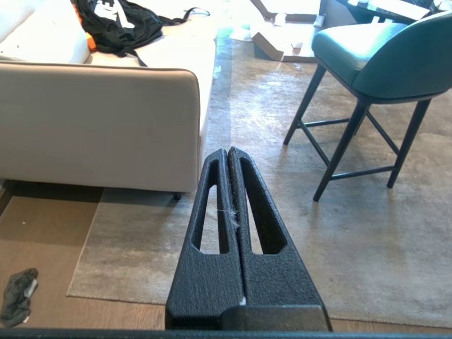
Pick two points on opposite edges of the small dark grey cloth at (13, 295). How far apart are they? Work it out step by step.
Actual size ≈ 9.8 cm
Edge pixels: (3, 293), (30, 300)
Size in pixels = sqrt((30 - 3)^2 + (300 - 293)^2) = 28 px
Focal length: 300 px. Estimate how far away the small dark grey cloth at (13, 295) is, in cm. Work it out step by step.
Distance from the camera = focal length * actual size / size in pixels = 300 * 9.8 / 28 = 105.0 cm
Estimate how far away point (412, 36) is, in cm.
79.5
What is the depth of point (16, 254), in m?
1.18
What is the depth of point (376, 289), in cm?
111.2
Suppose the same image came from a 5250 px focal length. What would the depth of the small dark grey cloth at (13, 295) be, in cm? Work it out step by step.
Distance from the camera = focal length * actual size / size in pixels = 5250 * 9.8 / 28 = 1837.5 cm
